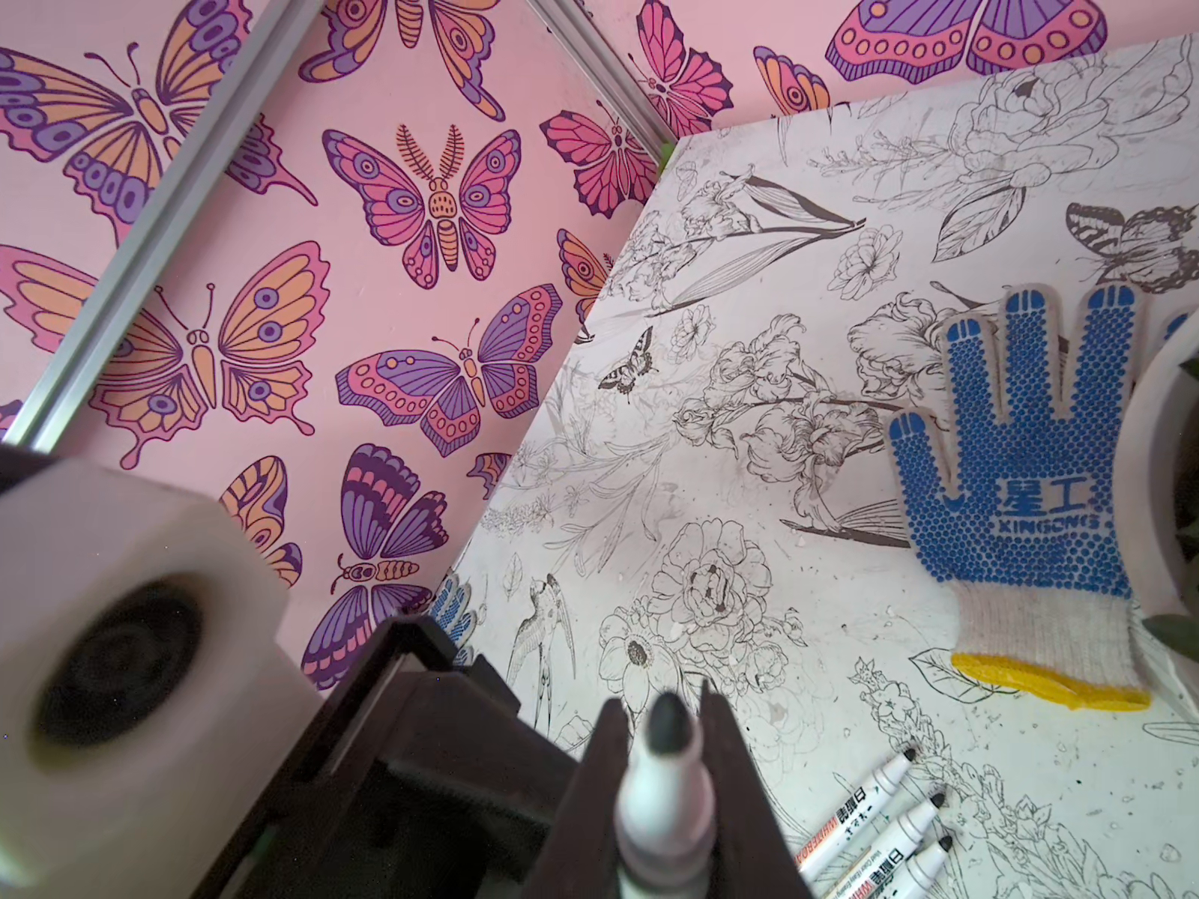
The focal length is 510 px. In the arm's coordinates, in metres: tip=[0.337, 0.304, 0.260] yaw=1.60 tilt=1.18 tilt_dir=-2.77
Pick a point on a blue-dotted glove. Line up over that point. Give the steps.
Blue-dotted glove: pixel (1006, 507)
Going straight down, the gripper lands at: (655, 726)
Error right in the image ≈ 0.057 m
Error up in the image ≈ 0.114 m
Image right, in the arm's axes = (cos(yaw), sin(yaw)) = (cos(1.60), sin(1.60)) = (-0.029, 1.000)
Image up, in the arm's axes = (-sin(yaw), cos(yaw)) = (-1.000, -0.029)
Move = error right · image right + error up · image up = 0.057 · (-0.029, 1.000) + 0.114 · (-1.000, -0.029) = (-0.116, 0.054) m
Target = tip + move = (0.337, 0.304) + (-0.116, 0.054) = (0.221, 0.358) m
Distance to move = √((-0.116)² + 0.054²) = 0.128 m
Lined up already (within 0.02 m)? 0.128 ≥ 0.02, so no
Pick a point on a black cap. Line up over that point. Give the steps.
Black cap: pixel (671, 732)
Going straight down, the gripper lands at: (655, 726)
Error right in the image ≈ 0.013 m
Error up in the image ≈ -0.002 m
Image right, in the arm's axes = (cos(yaw), sin(yaw)) = (cos(1.60), sin(1.60)) = (-0.029, 1.000)
Image up, in the arm's axes = (-sin(yaw), cos(yaw)) = (-1.000, -0.029)
Move = error right · image right + error up · image up = 0.013 · (-0.029, 1.000) + (-0.002) · (-1.000, -0.029) = (0.002, 0.013) m
Target = tip + move = (0.337, 0.304) + (0.002, 0.013) = (0.339, 0.317) m
Distance to move = √(0.002² + 0.013²) = 0.013 m
Lined up already (within 0.02 m)? 0.013 < 0.02, so yes
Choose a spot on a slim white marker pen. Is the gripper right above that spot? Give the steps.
Slim white marker pen: pixel (871, 794)
Going straight down, the gripper lands at: (655, 726)
Error right in the image ≈ -0.050 m (as if seen from straight overhead; perspective puts the point's pixel right of the landing spot)
Error up in the image ≈ -0.010 m
Image right, in the arm's axes = (cos(yaw), sin(yaw)) = (cos(1.60), sin(1.60)) = (-0.029, 1.000)
Image up, in the arm's axes = (-sin(yaw), cos(yaw)) = (-1.000, -0.029)
Move = error right · image right + error up · image up = -0.050 · (-0.029, 1.000) + (-0.010) · (-1.000, -0.029) = (0.011, -0.050) m
Target = tip + move = (0.337, 0.304) + (0.011, -0.050) = (0.348, 0.254) m
Distance to move = √(0.011² + (-0.050)²) = 0.051 m
Lined up (within 0.02 m)? 0.051 ≥ 0.02, so no
